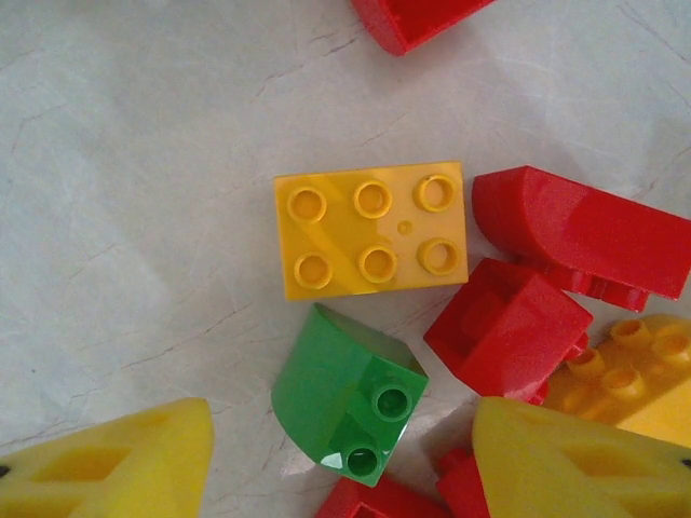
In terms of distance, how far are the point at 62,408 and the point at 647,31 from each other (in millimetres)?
208

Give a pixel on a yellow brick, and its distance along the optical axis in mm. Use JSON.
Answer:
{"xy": [373, 230], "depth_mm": 106}

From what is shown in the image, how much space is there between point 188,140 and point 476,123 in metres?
0.084

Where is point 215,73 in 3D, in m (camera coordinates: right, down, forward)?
(-0.035, -0.053, 0.119)

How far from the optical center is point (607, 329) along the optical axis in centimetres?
13.3

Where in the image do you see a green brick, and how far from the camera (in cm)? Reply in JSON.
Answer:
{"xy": [329, 378], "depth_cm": 10.6}

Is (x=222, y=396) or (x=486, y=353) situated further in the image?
(x=222, y=396)

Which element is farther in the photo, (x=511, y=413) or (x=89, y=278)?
(x=89, y=278)

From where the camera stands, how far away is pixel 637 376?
10.7cm

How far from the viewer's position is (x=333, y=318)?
0.118 m

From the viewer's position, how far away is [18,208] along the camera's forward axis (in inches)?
4.73

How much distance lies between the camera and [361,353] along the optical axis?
0.102 meters

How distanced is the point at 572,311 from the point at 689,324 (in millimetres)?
53

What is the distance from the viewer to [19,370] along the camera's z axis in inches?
4.94

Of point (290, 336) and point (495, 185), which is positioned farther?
point (290, 336)

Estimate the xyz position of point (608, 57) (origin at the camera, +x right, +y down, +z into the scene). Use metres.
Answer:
(0.080, -0.060, 0.124)

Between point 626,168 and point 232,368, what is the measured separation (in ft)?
0.441

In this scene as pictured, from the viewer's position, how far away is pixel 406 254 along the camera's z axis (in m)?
0.107

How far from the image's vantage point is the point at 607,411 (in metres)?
0.109
